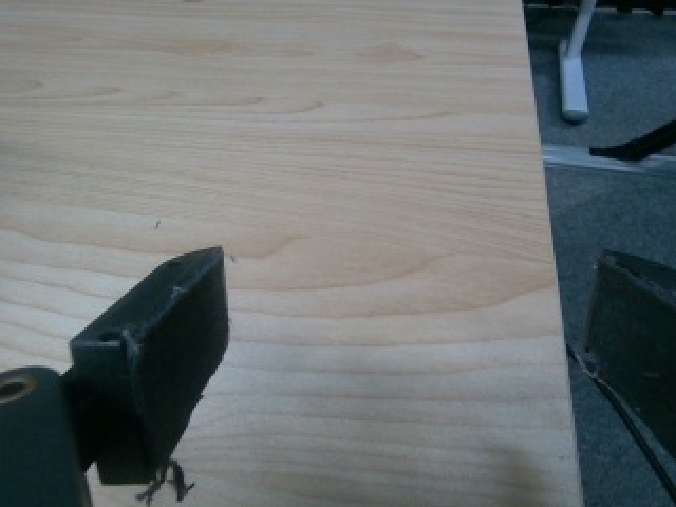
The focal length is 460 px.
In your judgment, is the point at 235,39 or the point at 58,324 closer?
the point at 58,324

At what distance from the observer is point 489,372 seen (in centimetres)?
13.1

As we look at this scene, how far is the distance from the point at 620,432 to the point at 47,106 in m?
0.83

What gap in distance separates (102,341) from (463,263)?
124 mm

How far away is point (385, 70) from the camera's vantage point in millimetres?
266

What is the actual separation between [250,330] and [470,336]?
69 mm

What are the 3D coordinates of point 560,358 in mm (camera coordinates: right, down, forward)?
(66, 31, 133)

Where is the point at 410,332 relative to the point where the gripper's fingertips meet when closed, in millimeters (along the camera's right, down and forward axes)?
(8, 18, 31)

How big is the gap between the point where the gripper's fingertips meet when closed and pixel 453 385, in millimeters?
40

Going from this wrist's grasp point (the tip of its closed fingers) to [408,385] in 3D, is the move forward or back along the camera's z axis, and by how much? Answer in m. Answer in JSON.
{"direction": "forward", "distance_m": 0.018}

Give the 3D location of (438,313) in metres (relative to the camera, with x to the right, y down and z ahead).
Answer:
(0.033, 0.019, 0.147)

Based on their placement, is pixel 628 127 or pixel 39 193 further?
pixel 628 127

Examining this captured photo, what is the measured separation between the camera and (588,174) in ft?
3.55

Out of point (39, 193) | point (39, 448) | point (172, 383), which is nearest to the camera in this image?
point (39, 448)

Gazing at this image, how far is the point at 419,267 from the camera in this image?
0.16 meters

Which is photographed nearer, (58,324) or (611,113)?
(58,324)

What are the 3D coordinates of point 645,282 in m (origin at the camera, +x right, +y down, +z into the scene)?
(0.053, 0.005, 0.075)

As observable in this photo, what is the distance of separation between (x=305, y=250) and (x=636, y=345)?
0.11 metres

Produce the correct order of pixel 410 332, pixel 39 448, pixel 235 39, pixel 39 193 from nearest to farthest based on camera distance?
pixel 39 448 → pixel 410 332 → pixel 39 193 → pixel 235 39

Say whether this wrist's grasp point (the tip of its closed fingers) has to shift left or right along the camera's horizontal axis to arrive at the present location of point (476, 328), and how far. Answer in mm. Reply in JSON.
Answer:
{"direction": "right", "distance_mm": 29}

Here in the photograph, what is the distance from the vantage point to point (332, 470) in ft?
0.38

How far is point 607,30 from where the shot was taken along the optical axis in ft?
5.13

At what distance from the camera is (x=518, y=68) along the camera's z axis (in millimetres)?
262

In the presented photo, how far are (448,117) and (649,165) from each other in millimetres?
1110

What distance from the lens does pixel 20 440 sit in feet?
0.18

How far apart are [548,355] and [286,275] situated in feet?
0.29

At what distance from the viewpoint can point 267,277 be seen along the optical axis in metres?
0.16
